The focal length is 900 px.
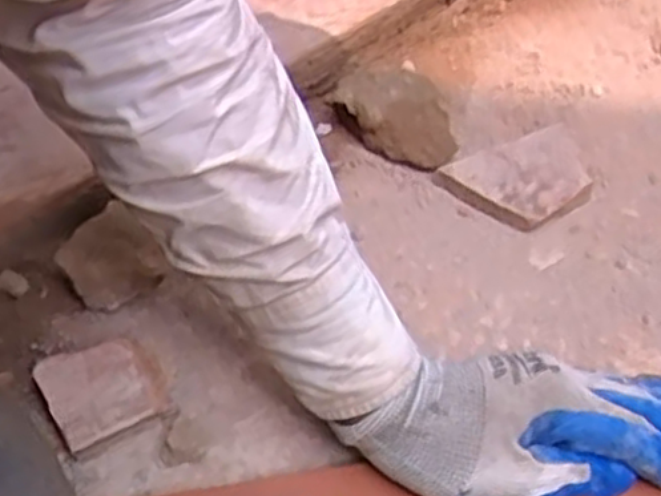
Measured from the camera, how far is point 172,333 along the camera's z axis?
21.12 inches

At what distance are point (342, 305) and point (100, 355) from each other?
15.4 centimetres

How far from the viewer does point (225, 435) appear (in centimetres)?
48.7

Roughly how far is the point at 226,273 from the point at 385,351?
81 mm

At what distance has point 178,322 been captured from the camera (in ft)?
1.777

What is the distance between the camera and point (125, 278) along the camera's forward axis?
0.523 meters

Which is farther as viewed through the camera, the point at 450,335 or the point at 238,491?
the point at 450,335

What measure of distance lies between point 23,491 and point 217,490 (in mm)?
98

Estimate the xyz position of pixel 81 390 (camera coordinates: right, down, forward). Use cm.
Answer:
(-13.2, 7.6, 47.4)

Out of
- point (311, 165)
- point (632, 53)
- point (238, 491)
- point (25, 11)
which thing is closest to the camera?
point (25, 11)

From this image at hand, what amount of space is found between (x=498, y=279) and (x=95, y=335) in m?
0.249

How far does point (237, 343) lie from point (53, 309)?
116 mm

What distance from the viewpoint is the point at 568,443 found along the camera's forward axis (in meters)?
0.427

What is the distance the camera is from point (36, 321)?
537mm

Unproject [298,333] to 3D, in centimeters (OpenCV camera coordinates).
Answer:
(-1.5, 3.9, 41.0)

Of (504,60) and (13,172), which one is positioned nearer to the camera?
(13,172)

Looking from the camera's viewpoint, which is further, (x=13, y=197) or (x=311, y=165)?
(x=13, y=197)

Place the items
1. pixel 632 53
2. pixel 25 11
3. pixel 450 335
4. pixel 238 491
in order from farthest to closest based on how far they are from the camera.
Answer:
pixel 632 53, pixel 450 335, pixel 238 491, pixel 25 11

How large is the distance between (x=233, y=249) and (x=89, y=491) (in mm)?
162

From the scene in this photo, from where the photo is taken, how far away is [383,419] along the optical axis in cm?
41.6

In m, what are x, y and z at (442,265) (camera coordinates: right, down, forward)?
(0.071, 0.012, 0.571)

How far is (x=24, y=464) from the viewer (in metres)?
0.419

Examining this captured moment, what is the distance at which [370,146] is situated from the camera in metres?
0.642
